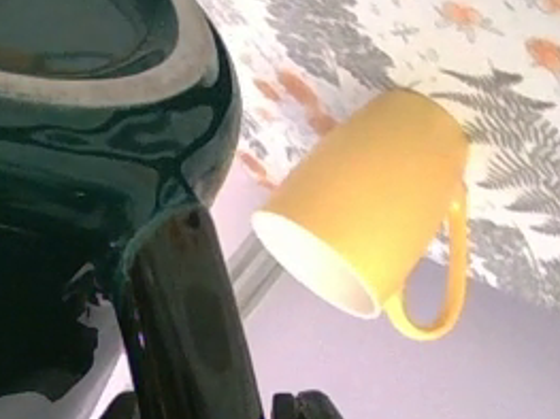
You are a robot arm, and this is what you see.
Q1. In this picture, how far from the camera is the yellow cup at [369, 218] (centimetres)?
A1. 45.6 centimetres

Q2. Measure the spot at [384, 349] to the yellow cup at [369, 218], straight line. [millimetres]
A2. 273 millimetres

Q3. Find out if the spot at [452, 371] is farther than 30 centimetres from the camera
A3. yes

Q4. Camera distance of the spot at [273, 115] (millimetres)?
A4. 645 millimetres

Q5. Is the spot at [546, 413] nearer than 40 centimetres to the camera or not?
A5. no

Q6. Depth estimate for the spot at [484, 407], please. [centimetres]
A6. 65.0 centimetres

